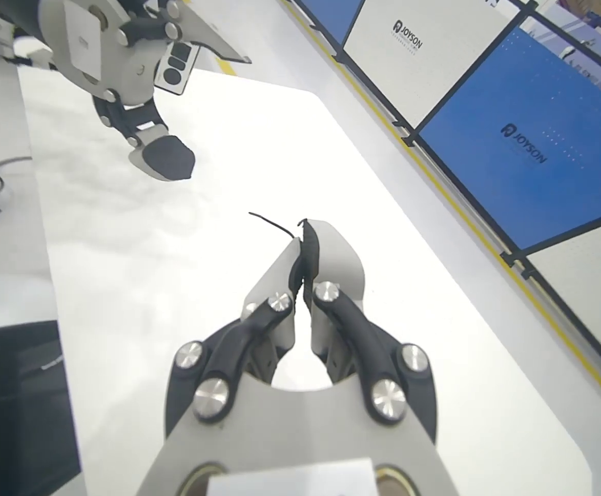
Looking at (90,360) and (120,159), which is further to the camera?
(120,159)

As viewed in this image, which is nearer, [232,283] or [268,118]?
[232,283]

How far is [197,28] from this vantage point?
149mm

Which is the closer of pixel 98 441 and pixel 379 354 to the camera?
pixel 379 354

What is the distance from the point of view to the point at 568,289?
1663 mm

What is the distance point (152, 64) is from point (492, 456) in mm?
603

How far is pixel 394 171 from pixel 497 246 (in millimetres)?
1089

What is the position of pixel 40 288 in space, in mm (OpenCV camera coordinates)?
(-811, 125, 742)

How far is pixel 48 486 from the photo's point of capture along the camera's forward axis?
1.185ft

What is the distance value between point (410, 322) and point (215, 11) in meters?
3.054

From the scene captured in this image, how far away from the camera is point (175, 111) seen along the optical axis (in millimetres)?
400

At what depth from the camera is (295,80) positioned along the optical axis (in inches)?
80.42

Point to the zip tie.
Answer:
[269,221]

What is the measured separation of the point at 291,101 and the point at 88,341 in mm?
608

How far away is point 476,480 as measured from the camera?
0.296 m

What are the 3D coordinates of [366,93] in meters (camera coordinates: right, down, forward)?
(0.725, -1.672, 2.420)

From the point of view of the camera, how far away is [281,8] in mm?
2675

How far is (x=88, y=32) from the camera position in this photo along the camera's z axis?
0.495 feet
